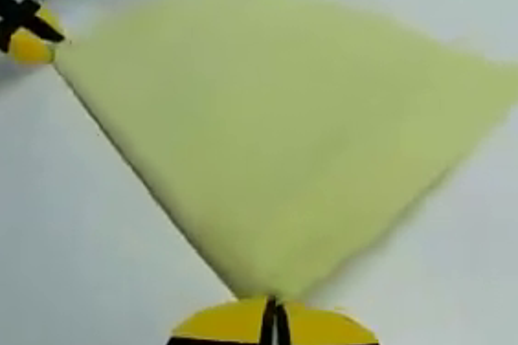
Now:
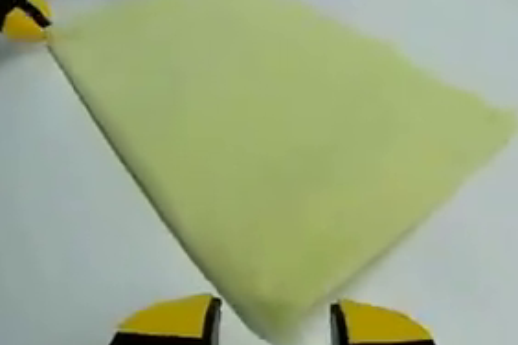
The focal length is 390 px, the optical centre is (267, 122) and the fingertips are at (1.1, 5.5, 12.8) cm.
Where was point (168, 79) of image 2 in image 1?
[168, 78]
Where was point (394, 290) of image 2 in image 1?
[405, 266]
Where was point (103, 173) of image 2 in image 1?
[104, 176]
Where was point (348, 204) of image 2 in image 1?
[352, 178]
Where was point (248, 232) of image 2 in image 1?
[250, 216]
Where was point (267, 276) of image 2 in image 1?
[269, 259]
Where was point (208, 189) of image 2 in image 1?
[209, 179]
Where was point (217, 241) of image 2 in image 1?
[221, 230]
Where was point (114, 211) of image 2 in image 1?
[116, 212]
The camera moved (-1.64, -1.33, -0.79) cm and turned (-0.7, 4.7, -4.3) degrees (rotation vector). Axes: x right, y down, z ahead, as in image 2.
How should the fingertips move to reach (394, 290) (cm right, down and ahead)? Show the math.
Same point in image 1: (405, 266)
Lens distortion: large, but it has little effect on this depth
With the camera's turn undone = (405, 266) rotated by (0.7, -4.7, 4.3) degrees = (359, 266)
Parallax in x = 359 - 394 = -35 px
Pixels from centre = 359 - 267 = 92 px
Depth = (focal length * move right - pixels from centre * move ahead) / parallax = (390 * (-1.64) - 92 * (-0.79)) / (-35) = (-639.6 - (-72.68)) / (-35) = -566.92 / (-35) = 16.2 cm
Right of the camera: about 5.8 cm
Down from the camera: about 7.8 cm
Offset = (right, down, depth) - fingertips = (5.8, 7.8, 16.2) - (1.1, 5.5, 12.8) = (4.7, 2.3, 3.4) cm
Would closing now pinch that exact spot? no
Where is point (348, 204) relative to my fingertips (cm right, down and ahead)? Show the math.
Same point in image 1: (352, 178)
Lens distortion: small
With the camera's turn undone = (352, 178) rotated by (0.7, -4.7, 4.3) degrees = (315, 177)
Parallax in x = 315 - 348 = -33 px
Pixels from centre = 315 - 267 = 48 px
Depth = (focal length * move right - pixels from centre * move ahead) / parallax = (390 * (-1.64) - 48 * (-0.79)) / (-33) = (-639.6 - (-37.92)) / (-33) = -601.68 / (-33) = 18.2 cm
Right of the camera = (x - centre x) * depth / focal length = (348 - 267) * 18.2 / 390 = 3.8 cm
Down from the camera = (y - centre y) * depth / focal length = (204 - 122) * 18.2 / 390 = 3.8 cm
Offset = (right, down, depth) - fingertips = (3.8, 3.8, 18.2) - (1.1, 5.5, 12.8) = (2.7, -1.7, 5.4) cm
Would closing now pinch that exact spot? no
